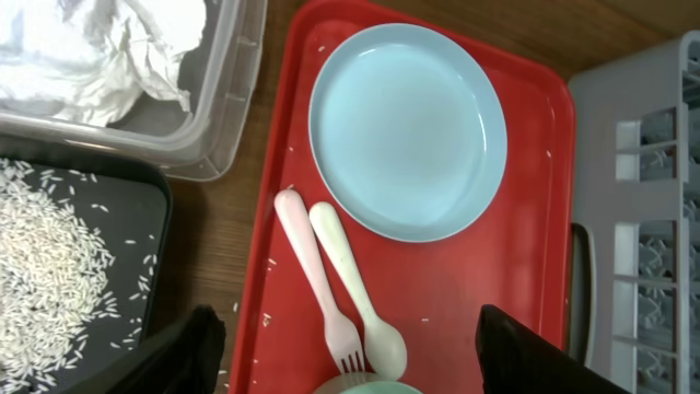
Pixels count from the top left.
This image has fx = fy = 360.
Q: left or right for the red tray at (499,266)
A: right
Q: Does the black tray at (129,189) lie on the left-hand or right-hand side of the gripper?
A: left
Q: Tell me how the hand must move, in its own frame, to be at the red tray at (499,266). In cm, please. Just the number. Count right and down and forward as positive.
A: 14.1, 13.3, 20.1
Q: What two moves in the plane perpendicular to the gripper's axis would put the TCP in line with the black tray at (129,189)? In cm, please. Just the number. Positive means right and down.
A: -15.3, 3.1
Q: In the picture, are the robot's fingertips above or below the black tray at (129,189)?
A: below
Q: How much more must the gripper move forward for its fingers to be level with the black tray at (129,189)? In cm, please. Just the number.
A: 15.2
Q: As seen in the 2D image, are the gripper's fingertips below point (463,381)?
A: no
